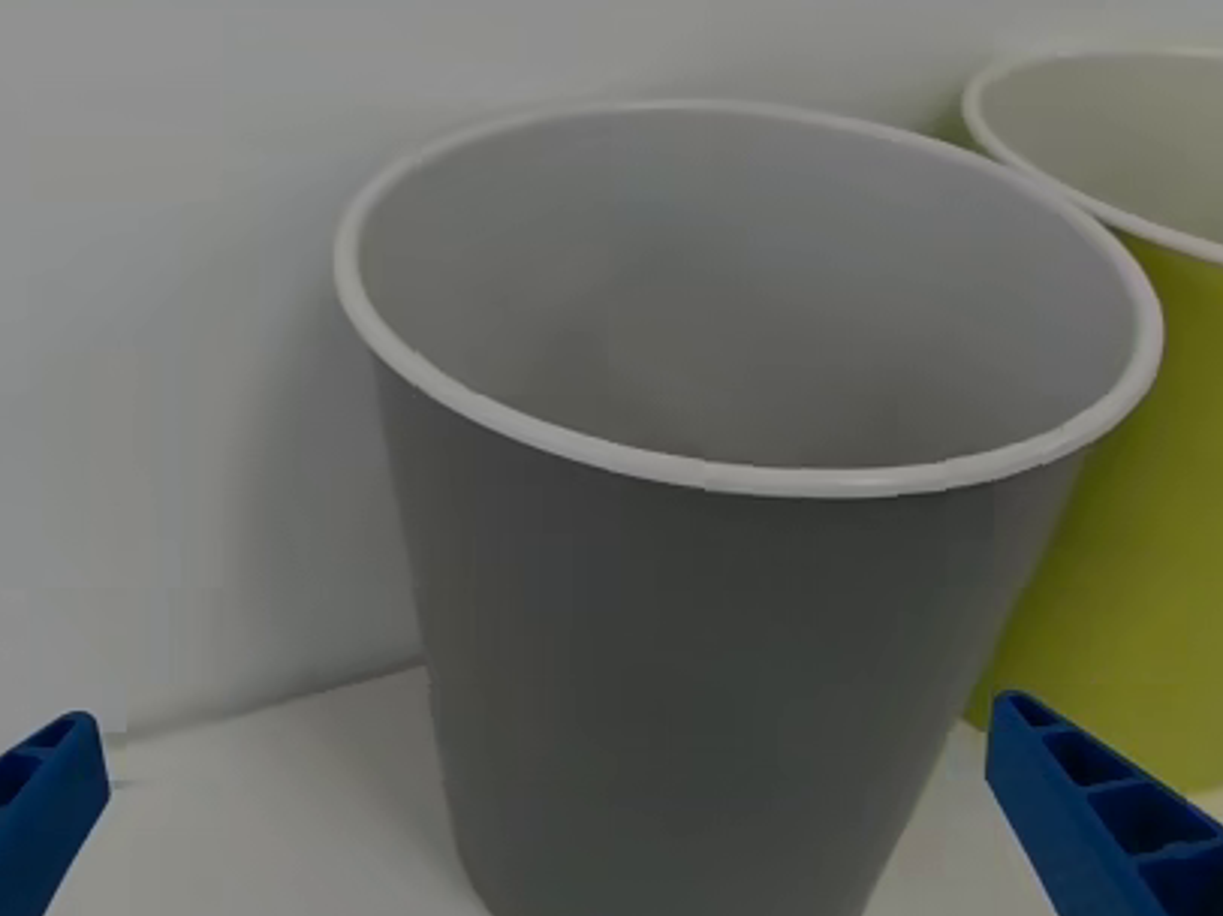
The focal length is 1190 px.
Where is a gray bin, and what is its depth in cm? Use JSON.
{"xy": [703, 504], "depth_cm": 23.3}
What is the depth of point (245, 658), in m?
0.457
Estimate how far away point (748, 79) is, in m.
0.408
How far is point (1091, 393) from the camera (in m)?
0.293
